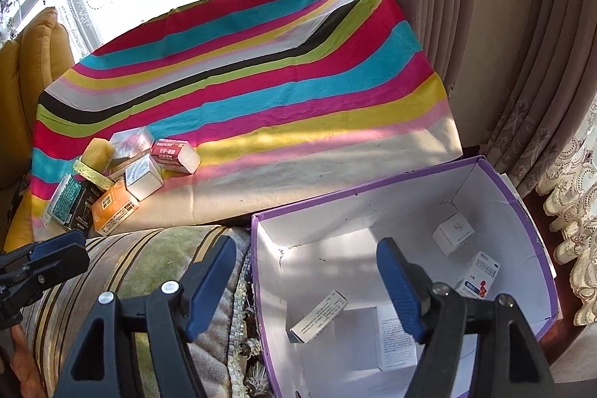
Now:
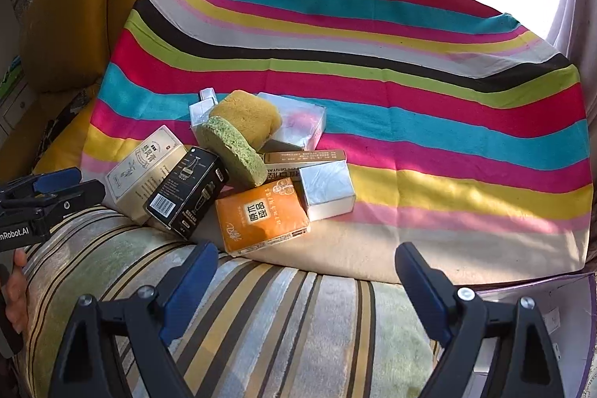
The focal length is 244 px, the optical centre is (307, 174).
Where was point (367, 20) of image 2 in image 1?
[207, 43]
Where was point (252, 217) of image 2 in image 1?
[104, 206]
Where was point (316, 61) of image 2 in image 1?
[160, 95]
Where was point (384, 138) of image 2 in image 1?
[191, 129]
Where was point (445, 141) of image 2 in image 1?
[242, 110]
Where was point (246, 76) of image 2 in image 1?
[117, 126]
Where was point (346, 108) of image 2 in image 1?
[171, 120]
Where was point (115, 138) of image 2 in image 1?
[49, 199]
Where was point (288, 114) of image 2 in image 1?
[125, 140]
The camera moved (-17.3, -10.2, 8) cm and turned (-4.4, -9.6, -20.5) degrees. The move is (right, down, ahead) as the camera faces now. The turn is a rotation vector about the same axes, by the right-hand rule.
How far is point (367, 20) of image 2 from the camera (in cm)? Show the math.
Same point in image 1: (207, 43)
Lens distortion: too large to triangulate
Depth ≈ 47.5 cm
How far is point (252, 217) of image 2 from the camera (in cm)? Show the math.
Same point in image 1: (104, 206)
Lens distortion: too large to triangulate
Depth ≈ 19.7 cm
